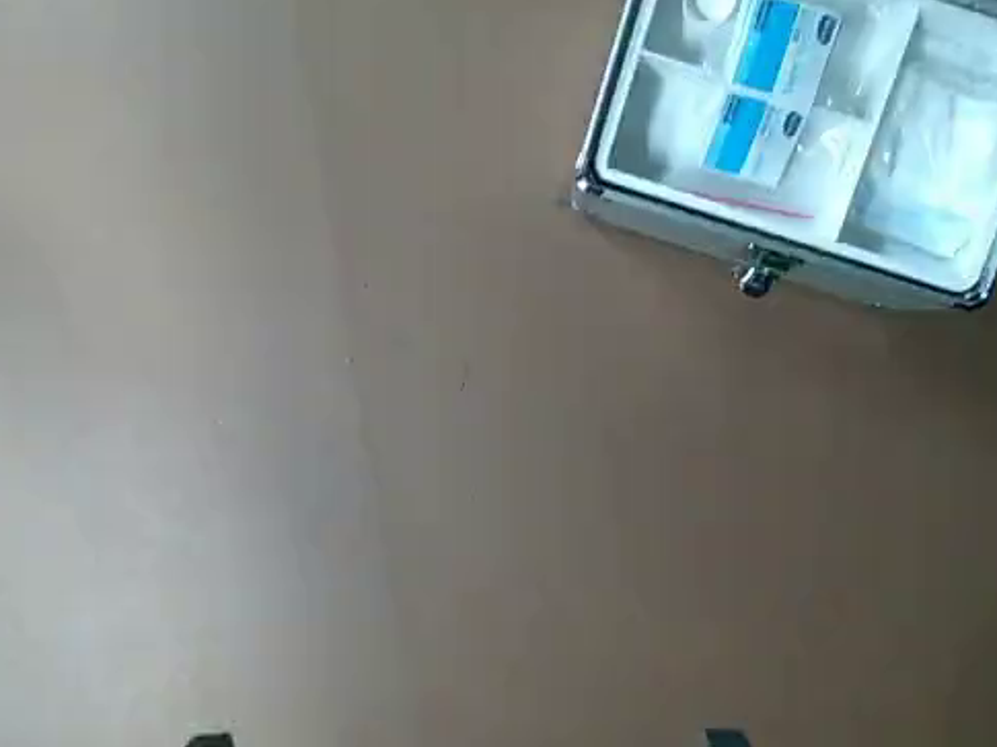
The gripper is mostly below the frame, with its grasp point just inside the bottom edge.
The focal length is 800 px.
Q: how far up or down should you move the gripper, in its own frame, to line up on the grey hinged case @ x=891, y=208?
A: up 0.167 m
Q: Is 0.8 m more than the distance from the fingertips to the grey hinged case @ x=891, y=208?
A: yep
